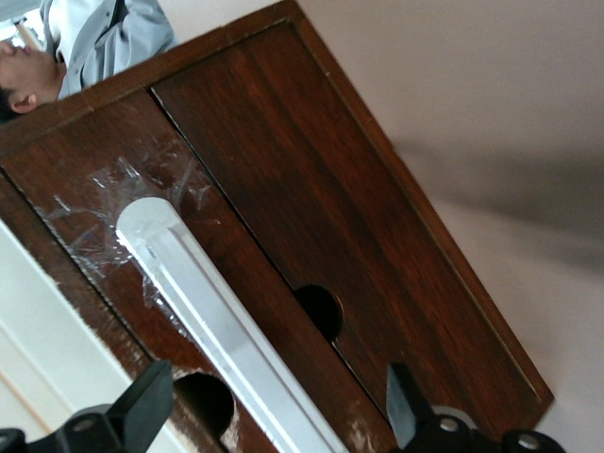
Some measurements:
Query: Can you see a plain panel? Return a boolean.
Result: true
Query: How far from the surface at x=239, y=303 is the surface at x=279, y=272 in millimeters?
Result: 39
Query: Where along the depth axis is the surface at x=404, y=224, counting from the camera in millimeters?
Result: 265
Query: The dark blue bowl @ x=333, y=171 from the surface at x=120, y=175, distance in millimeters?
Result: dark blue bowl not found
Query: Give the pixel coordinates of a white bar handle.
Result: x=203, y=293
